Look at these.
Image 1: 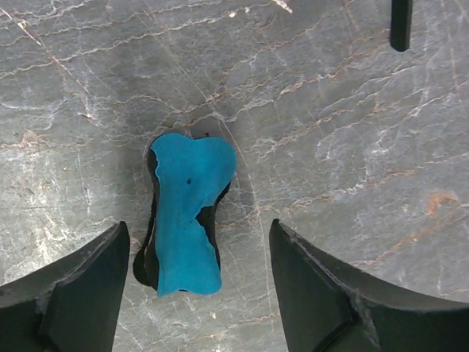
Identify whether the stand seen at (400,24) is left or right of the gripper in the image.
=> Right
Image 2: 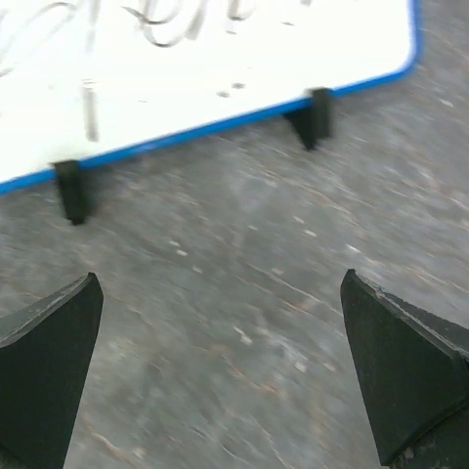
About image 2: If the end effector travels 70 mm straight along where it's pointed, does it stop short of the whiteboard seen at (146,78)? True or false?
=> True
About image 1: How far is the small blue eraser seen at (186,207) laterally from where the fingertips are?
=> 6 mm to the left
